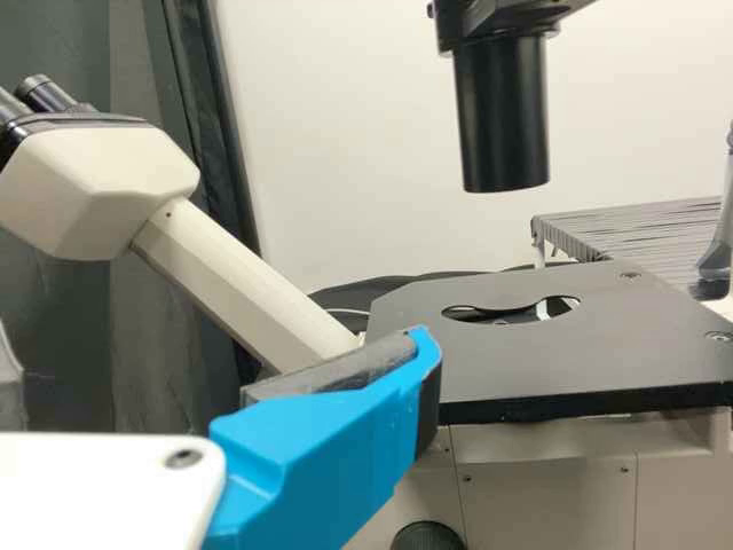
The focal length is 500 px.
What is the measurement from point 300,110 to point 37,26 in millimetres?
477

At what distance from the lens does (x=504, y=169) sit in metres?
0.255

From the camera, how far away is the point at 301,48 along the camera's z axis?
104.4 cm

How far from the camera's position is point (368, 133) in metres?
1.074

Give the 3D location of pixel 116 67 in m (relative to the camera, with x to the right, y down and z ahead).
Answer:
(-0.457, -0.381, 0.923)

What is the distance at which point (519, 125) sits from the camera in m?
0.249

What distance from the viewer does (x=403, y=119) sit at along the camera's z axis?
105.3 cm

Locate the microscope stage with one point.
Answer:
(573,345)

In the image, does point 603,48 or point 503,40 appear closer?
point 503,40

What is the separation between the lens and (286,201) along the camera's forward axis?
1.149 m

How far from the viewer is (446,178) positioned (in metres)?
1.073

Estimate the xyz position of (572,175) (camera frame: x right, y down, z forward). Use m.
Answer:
(0.421, -0.204, 1.032)

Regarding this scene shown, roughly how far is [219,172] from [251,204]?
3.93 inches

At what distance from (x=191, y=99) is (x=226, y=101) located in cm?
6.8

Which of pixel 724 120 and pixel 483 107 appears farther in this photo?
pixel 724 120

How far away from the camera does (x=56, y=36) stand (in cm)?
80.6

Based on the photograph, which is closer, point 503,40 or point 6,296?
point 503,40

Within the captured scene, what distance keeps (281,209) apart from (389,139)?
29.7cm
